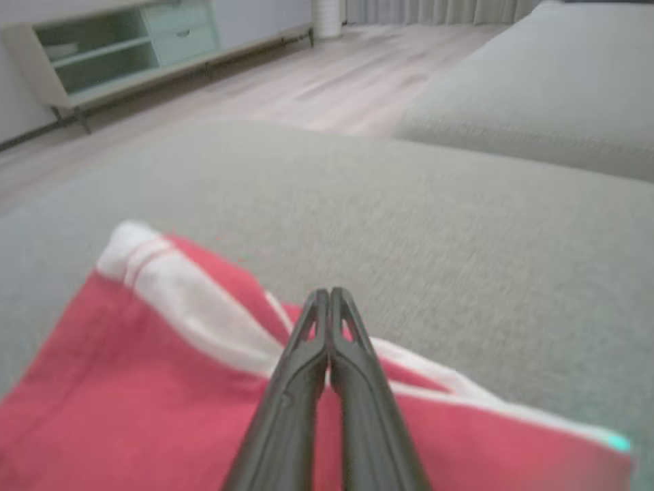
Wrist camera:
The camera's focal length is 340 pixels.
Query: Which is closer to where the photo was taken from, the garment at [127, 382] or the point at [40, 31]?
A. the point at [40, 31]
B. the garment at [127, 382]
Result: B
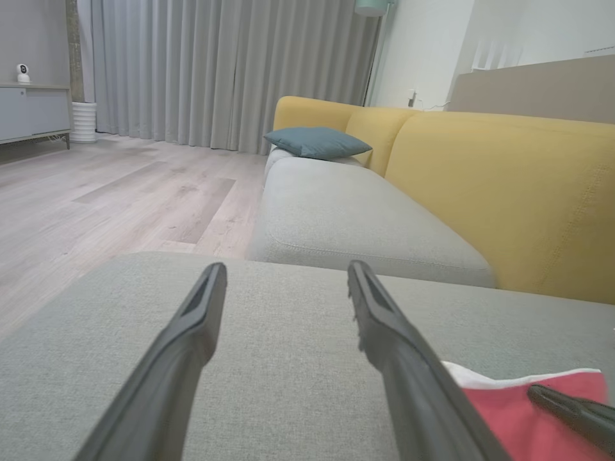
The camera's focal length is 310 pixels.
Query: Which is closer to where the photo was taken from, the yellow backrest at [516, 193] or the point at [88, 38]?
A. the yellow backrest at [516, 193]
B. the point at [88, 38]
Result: A
